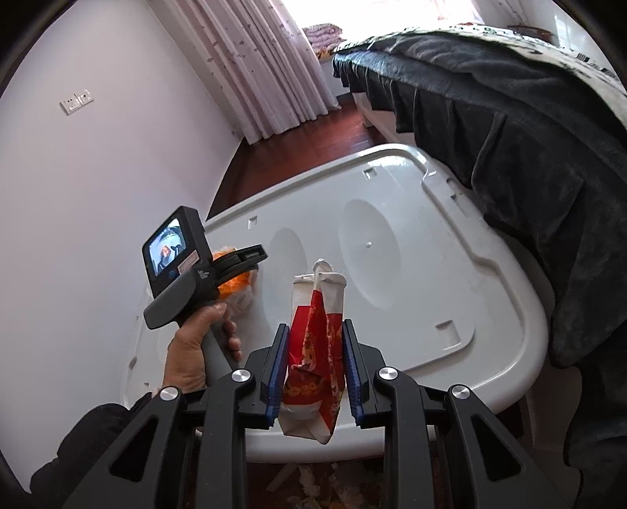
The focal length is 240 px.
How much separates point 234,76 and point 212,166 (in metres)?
0.813

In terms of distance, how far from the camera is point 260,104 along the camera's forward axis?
4.979 feet

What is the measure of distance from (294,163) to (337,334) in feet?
4.677

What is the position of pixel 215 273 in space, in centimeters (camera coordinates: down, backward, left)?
(0.2, -21.7, 9.6)

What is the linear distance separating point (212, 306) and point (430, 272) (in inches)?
8.96

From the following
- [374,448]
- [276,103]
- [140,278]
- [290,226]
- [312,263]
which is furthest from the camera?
[276,103]

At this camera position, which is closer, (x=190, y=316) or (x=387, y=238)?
(x=190, y=316)

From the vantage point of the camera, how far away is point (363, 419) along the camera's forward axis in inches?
2.46

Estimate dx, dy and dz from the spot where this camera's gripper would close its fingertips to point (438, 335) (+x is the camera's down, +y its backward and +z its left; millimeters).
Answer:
(25, -75, -116)

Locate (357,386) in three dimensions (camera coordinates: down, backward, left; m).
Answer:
(0.038, -0.073, -0.014)

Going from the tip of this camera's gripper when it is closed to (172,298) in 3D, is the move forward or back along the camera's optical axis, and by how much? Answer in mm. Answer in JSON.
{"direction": "forward", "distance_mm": 55}

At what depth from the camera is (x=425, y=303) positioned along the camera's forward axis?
0.751 ft

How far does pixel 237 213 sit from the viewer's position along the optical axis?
1.567 ft

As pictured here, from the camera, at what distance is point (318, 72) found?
138.2 cm

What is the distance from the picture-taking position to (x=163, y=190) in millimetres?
880

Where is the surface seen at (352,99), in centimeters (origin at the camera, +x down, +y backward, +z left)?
(-146.9, -166.8, -31.7)

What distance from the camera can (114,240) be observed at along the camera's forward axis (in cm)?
60.2

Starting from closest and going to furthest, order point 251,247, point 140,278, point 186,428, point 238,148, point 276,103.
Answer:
point 186,428
point 251,247
point 140,278
point 276,103
point 238,148

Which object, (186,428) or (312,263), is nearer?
(186,428)

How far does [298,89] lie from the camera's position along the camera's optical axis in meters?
1.453

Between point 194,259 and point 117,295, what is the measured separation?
0.647 metres

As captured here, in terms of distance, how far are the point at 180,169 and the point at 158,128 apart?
270 mm

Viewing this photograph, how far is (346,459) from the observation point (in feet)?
0.568

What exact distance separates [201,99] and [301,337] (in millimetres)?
1931

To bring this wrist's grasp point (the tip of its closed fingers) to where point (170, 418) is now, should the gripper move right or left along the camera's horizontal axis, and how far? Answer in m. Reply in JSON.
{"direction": "left", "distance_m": 0.043}

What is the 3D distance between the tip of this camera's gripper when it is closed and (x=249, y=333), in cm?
19.2
